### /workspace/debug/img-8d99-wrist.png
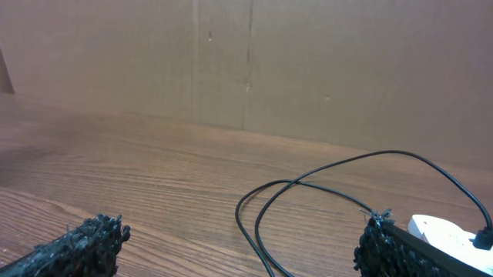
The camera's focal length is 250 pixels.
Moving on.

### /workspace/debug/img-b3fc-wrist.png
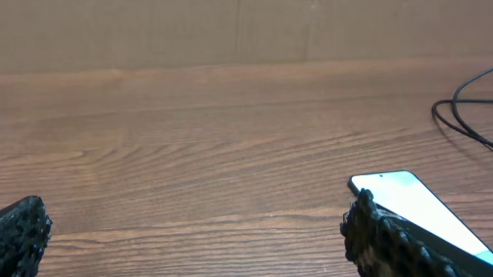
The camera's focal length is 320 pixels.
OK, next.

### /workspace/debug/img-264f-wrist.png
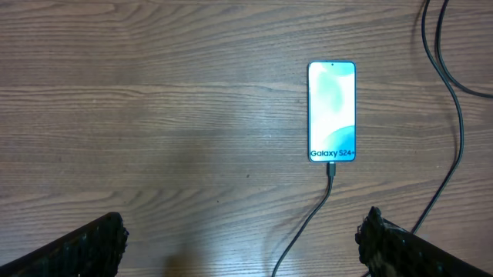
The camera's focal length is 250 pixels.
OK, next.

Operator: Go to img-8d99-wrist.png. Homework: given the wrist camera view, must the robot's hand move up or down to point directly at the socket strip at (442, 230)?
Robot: down
